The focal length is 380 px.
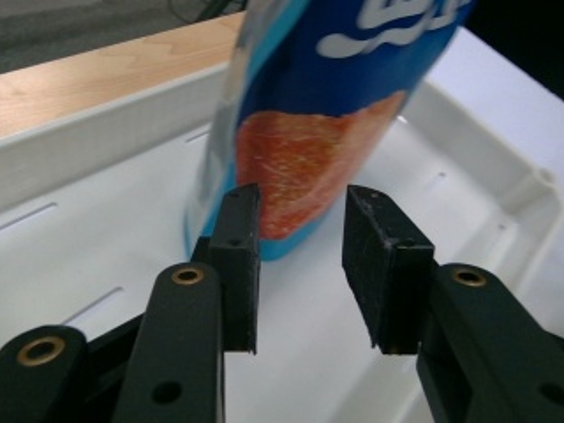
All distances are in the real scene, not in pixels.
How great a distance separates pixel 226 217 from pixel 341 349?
0.129 meters

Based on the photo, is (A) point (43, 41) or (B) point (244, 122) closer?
(B) point (244, 122)

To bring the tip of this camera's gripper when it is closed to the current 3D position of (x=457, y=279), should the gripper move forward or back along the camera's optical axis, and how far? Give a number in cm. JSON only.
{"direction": "back", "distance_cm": 3.8}

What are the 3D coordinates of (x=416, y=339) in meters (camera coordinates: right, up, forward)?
(0.029, -0.027, 0.083)

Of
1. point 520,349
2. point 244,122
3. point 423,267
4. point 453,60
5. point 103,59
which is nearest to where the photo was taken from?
point 520,349

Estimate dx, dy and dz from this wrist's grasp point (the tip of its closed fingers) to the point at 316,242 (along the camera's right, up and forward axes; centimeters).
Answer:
(1.5, -1.6, 10.9)

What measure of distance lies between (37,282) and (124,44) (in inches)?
8.23

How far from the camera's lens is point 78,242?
0.574ft

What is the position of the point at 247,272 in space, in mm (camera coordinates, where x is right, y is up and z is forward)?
(-7, -12, 78)

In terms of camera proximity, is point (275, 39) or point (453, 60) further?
point (453, 60)

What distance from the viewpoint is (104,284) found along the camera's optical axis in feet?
0.554

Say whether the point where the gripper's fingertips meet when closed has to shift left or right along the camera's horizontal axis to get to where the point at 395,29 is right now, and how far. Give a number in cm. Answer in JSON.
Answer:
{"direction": "right", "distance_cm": 2.5}

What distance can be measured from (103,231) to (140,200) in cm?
2.6

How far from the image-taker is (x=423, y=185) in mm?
279

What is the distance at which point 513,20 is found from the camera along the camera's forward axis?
2.038 feet

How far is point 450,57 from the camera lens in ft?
1.354

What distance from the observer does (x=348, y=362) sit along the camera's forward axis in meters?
0.189

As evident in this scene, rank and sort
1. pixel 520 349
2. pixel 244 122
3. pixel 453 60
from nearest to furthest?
pixel 520 349, pixel 244 122, pixel 453 60

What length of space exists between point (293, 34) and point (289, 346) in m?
0.140

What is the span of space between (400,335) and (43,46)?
1.408m

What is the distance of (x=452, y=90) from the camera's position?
375 millimetres

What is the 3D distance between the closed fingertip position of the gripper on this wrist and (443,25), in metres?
0.073

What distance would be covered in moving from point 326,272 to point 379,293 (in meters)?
0.132

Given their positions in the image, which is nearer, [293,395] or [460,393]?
[460,393]

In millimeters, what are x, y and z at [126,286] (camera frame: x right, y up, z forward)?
(-72, -34, 172)

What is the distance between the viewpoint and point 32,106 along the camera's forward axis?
9.18 inches

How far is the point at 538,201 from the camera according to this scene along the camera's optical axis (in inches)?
10.66
